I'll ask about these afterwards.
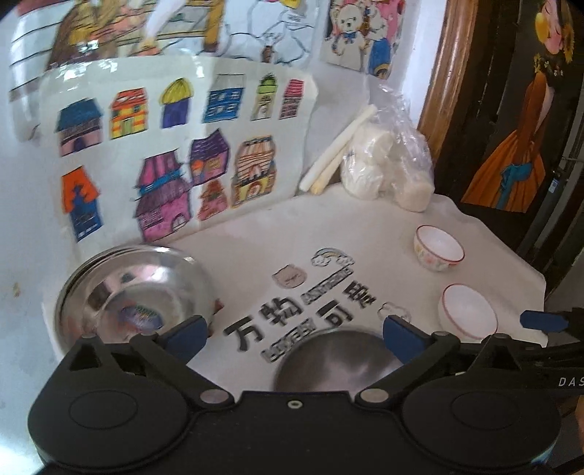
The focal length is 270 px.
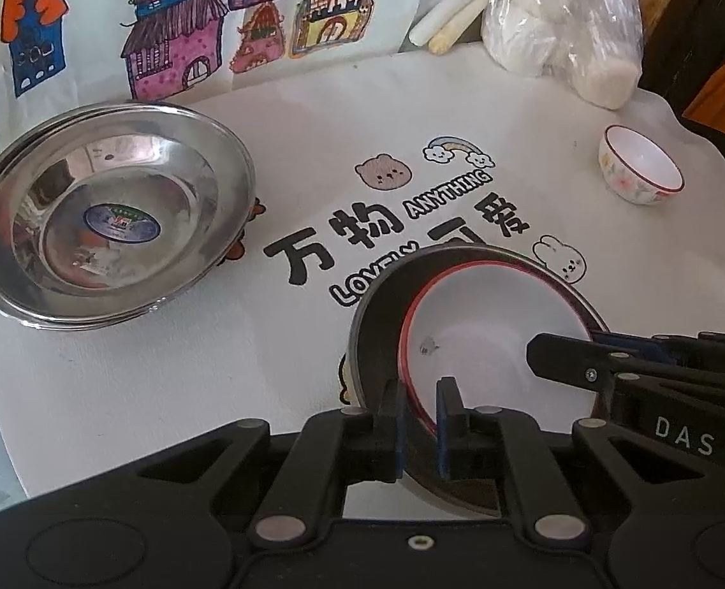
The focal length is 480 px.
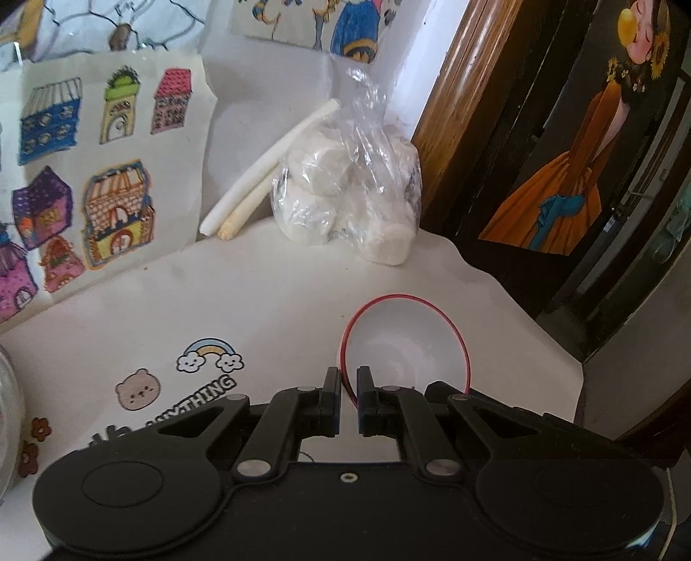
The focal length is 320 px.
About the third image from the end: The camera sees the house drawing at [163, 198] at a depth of 30 cm.
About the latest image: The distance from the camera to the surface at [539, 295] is 125 cm.
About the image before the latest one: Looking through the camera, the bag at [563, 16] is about 40 cm away.
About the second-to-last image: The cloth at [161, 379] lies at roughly 20 cm from the camera.
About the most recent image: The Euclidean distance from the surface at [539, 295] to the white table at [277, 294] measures 129 cm.
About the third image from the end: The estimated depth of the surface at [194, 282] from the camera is 26 cm.
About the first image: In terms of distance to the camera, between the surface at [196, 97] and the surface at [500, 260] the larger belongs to the surface at [500, 260].
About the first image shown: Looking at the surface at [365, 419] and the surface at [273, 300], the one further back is the surface at [273, 300].
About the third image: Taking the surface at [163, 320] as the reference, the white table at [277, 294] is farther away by 7 cm.
